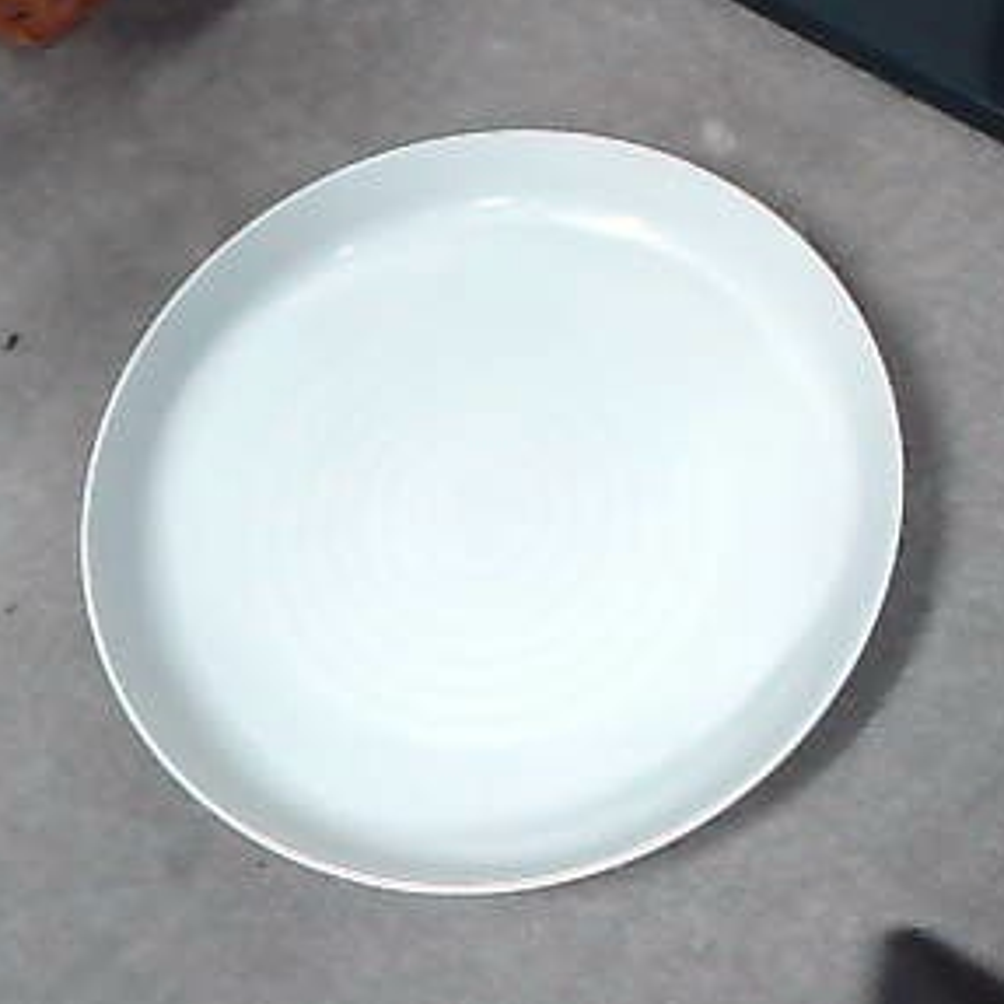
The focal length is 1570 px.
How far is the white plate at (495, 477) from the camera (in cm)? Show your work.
Real span ≈ 18.4 cm
Edge pixels: (85, 512), (897, 512)
Span in the image = 897 − 85 = 812 px
Depth = focal length × real span ÷ span in the image = 1570 × 18.4 ÷ 812 = 35.6 cm
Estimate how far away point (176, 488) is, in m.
0.388
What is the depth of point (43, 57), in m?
0.455
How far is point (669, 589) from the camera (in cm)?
35.0
